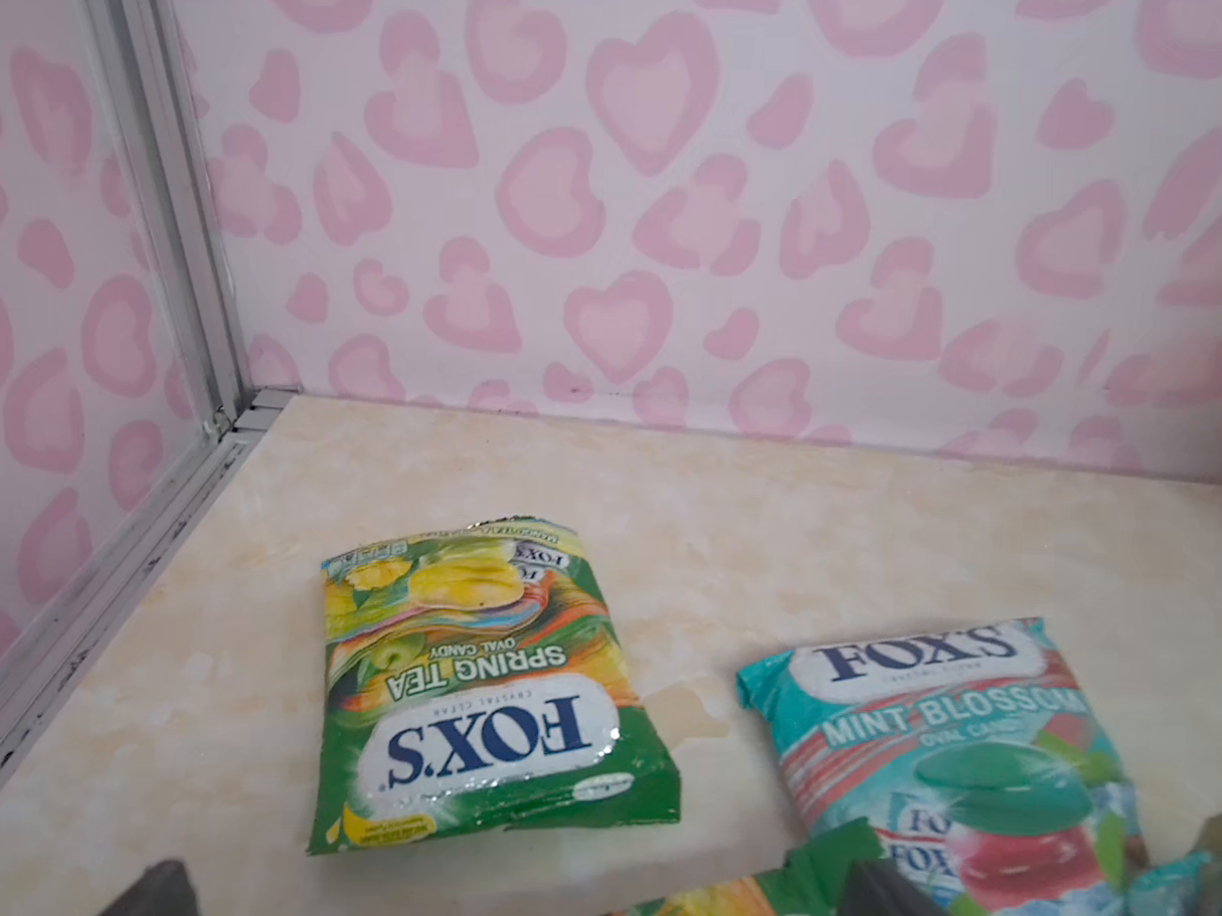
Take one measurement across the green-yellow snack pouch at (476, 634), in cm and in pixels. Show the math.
Real span ≈ 13.5 cm
Edge pixels: (467, 528), (495, 826)
Apparent span = sqrt((495 - 467)^2 + (826 - 528)^2) = 299 px
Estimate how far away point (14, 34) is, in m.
0.333
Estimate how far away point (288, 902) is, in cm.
23.6
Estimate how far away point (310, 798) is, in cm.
26.6
